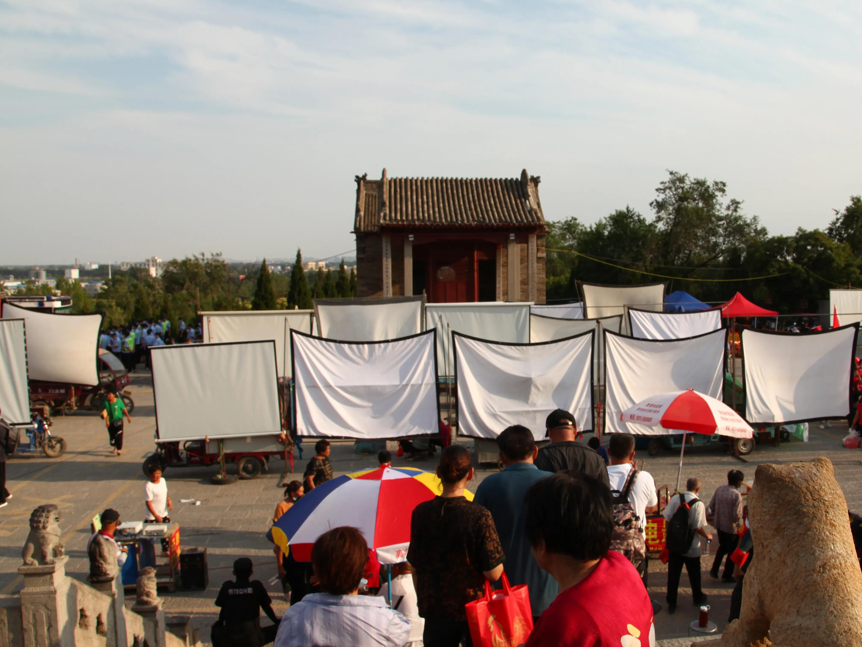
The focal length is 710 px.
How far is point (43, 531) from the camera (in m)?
4.426
